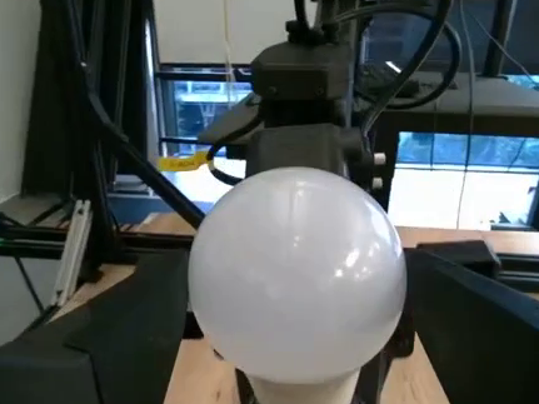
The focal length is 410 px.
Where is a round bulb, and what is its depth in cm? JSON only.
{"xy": [299, 269], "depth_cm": 9.5}
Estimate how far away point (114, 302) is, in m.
0.075
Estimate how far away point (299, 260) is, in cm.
9.5
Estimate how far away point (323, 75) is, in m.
0.233
